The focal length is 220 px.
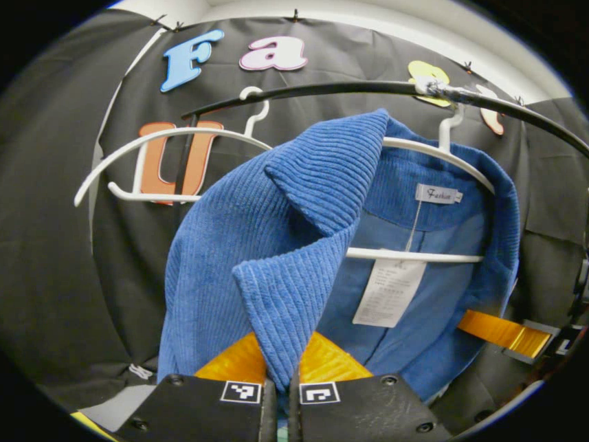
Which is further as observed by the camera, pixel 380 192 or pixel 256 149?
pixel 256 149

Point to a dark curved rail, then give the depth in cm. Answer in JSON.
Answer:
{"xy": [372, 87], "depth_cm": 16.3}

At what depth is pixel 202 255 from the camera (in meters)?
0.11

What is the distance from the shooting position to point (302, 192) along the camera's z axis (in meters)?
0.10

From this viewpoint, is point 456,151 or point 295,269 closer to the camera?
point 295,269

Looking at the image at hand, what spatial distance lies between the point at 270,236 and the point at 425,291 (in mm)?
159

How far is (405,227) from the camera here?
0.16 metres

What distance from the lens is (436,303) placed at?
16.9 centimetres

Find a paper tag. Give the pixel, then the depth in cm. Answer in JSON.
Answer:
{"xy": [388, 290], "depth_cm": 16.5}

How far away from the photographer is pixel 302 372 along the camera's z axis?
0.07 metres

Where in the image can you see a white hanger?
[446, 155]

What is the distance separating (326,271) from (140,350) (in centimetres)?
114.1

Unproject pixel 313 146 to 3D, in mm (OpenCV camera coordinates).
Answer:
(10, -44, 109)

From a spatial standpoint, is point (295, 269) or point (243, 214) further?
point (243, 214)

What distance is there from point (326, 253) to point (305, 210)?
24mm

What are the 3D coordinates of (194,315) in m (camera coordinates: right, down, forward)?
(-0.061, 0.065, 0.113)

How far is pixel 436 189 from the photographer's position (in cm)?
15.1

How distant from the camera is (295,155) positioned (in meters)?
0.10

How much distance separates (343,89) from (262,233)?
18.4 cm

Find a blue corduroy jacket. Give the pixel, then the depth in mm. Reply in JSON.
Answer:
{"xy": [261, 251], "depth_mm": 114}

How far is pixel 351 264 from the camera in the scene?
16.7cm
